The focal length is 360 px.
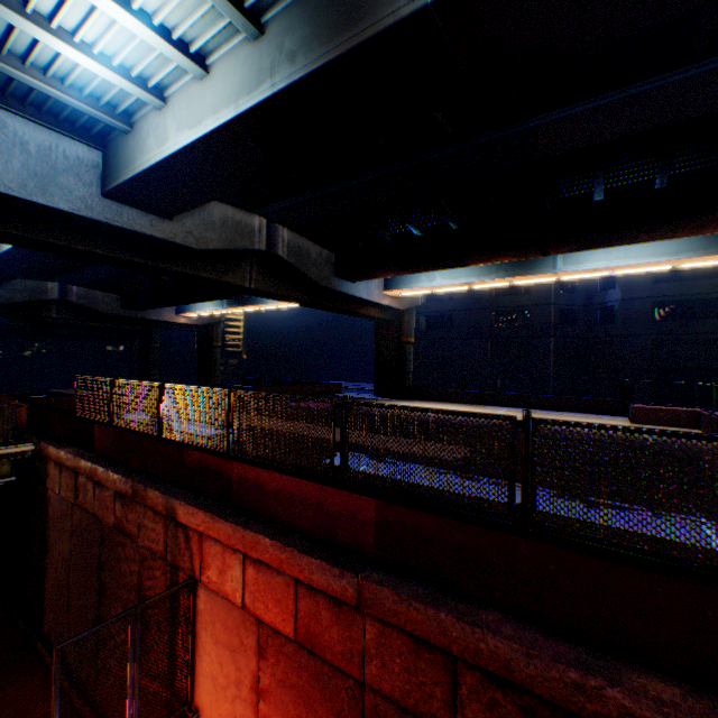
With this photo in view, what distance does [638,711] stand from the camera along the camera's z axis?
294cm

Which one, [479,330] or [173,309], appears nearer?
[479,330]

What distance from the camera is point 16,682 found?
9891 mm

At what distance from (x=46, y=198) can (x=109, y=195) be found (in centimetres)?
159

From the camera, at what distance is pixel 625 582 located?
330 cm

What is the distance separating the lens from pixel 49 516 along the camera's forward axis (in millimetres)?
11336

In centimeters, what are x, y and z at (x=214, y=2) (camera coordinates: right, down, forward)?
(-249, -615, 620)

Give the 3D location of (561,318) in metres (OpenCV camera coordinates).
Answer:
(18.93, -3.83, 33.56)

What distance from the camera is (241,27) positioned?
6.64 m

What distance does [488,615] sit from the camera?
12.6 feet

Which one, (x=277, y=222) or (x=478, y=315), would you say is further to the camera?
(x=478, y=315)

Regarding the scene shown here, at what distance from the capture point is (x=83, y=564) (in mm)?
9789

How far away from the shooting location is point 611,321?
31.4 meters

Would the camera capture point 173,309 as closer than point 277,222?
No

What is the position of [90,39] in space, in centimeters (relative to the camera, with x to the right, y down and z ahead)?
(-554, -658, 740)

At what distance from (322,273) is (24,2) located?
13443 millimetres

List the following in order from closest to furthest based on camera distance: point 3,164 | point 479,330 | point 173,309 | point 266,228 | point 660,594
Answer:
point 660,594, point 3,164, point 266,228, point 479,330, point 173,309

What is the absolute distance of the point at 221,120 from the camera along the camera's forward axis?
24.6ft

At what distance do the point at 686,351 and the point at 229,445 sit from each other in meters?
35.0

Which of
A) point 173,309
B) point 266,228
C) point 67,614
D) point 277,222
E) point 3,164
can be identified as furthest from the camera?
point 173,309

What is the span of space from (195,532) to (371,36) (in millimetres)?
8896

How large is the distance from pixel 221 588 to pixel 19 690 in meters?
8.94

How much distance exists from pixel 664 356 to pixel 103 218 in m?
36.8
